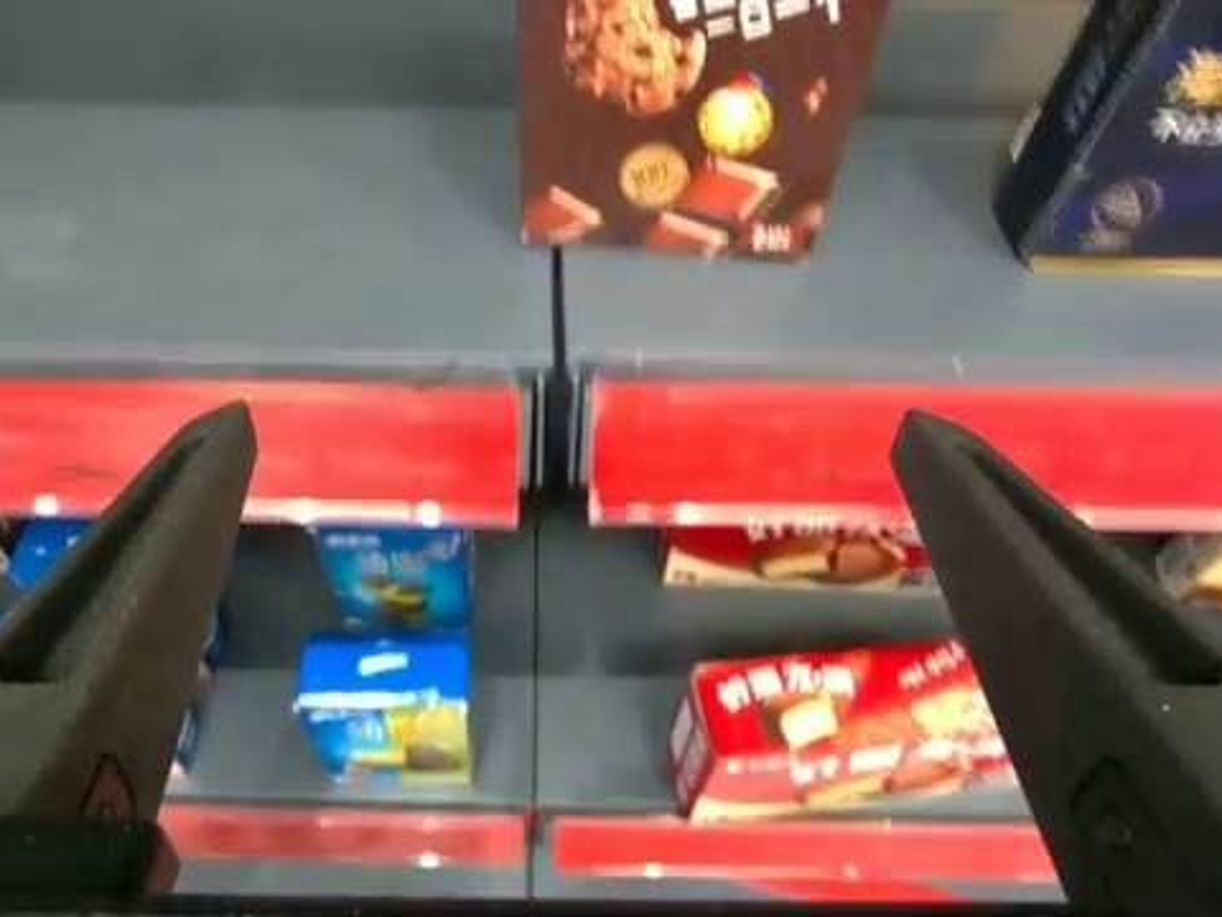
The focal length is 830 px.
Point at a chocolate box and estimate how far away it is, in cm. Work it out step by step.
Pixel: (691, 100)
Opposite edges: (523, 129), (846, 129)
Size in pixels = 846 - 523 = 323 px
True size: about 8.9 cm
Depth = focal length * true size / size in pixels = 830 * 8.9 / 323 = 22.9 cm
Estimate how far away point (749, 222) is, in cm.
25.3
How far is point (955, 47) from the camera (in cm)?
32.8
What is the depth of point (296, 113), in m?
0.328
